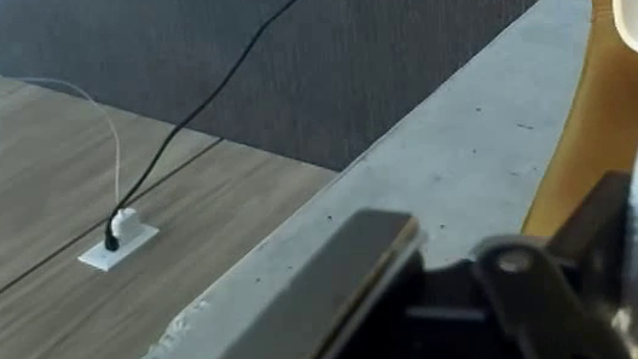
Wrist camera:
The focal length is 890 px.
- the spot at pixel x=99, y=223 or the spot at pixel x=458, y=195 in front: The spot at pixel x=458, y=195
- farther-by the spot at pixel x=81, y=335 vs the spot at pixel x=459, y=312: 1.78 m
- line length the spot at pixel x=99, y=223 to the spot at pixel x=377, y=99: 0.71 m
- dist the spot at pixel x=459, y=312 to the spot at pixel x=458, y=195: 0.77 m
- the spot at pixel x=468, y=145 depth from viewpoint: 0.95 m
- the spot at pixel x=377, y=99 camera distance: 1.93 m
